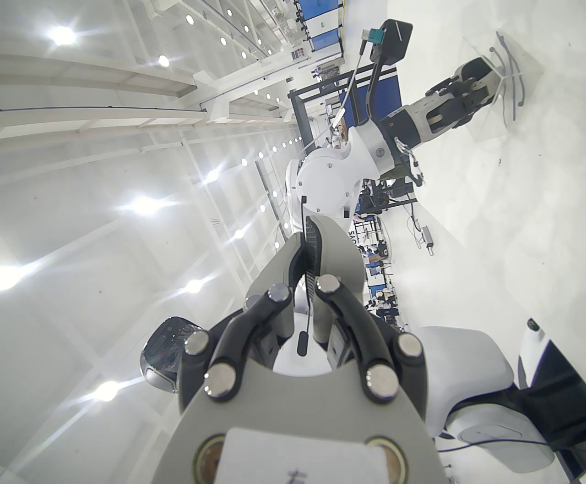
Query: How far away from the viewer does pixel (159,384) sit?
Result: 545 mm
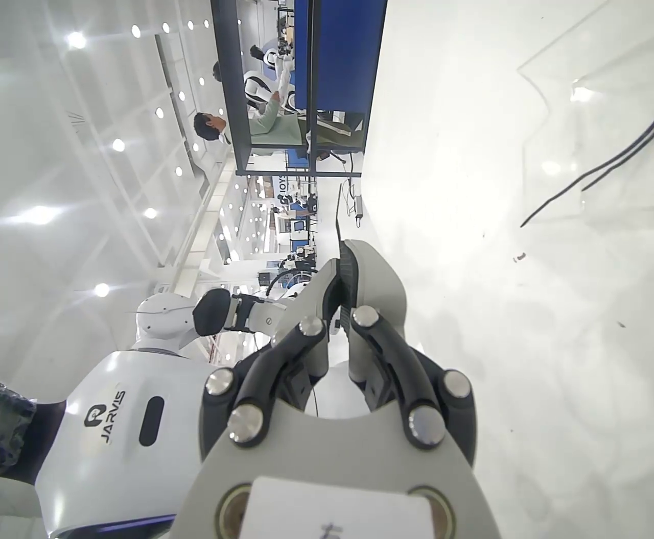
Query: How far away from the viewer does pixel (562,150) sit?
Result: 150 mm
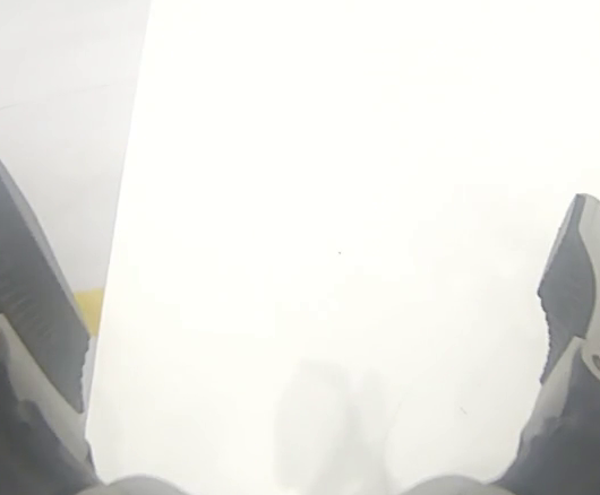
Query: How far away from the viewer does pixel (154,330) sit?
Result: 281 mm
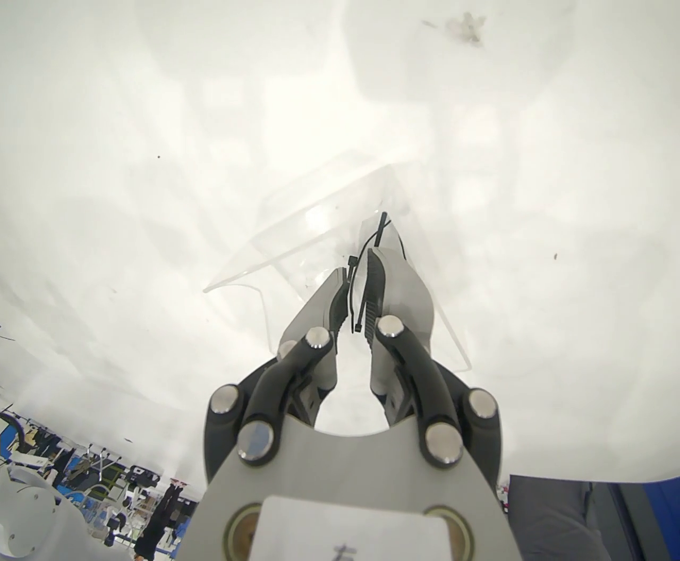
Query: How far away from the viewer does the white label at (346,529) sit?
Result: 43 mm
